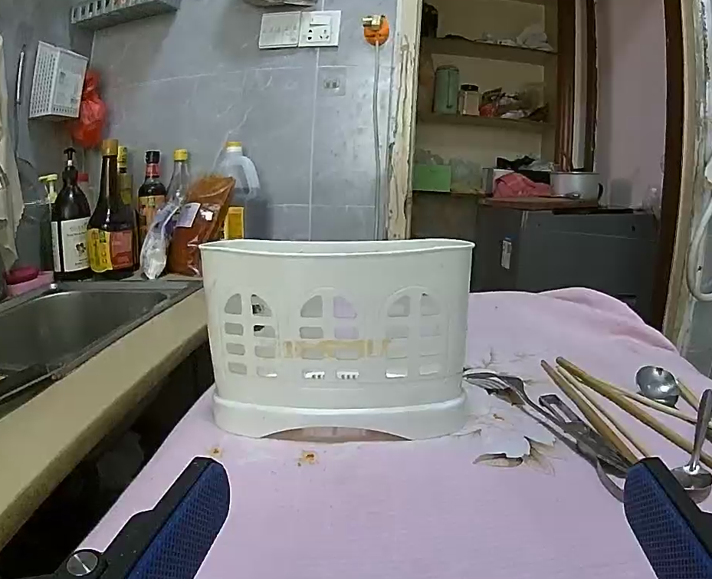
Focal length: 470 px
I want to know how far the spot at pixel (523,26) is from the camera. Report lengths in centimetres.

200.4 centimetres

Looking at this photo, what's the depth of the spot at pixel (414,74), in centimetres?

89.9 centimetres

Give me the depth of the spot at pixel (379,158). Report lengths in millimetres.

936 millimetres

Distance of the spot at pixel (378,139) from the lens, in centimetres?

92.8 centimetres

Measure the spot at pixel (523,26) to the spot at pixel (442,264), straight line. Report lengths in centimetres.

229.4 centimetres

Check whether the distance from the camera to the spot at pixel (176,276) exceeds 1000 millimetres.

no

